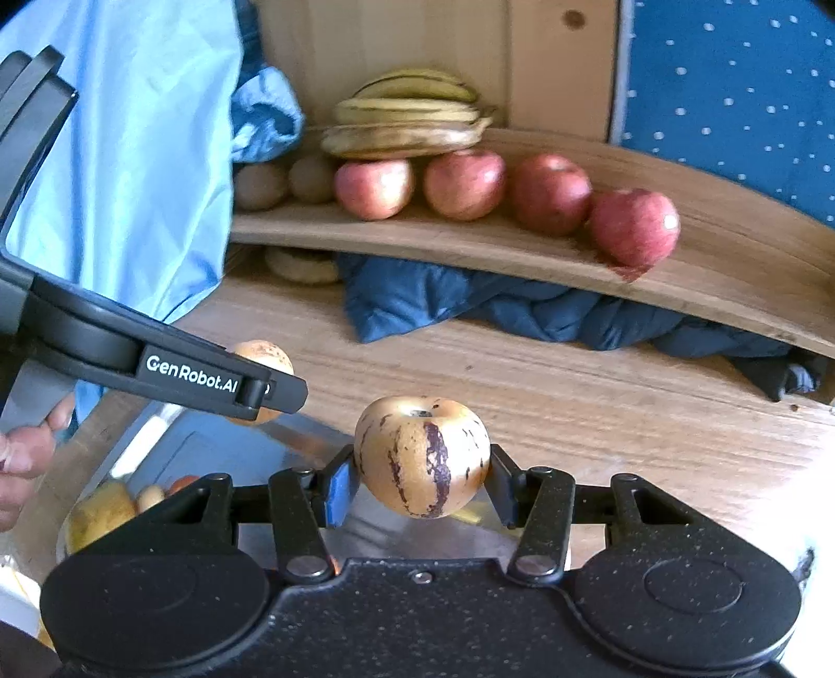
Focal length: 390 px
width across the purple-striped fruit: 45mm.
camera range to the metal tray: 244mm.
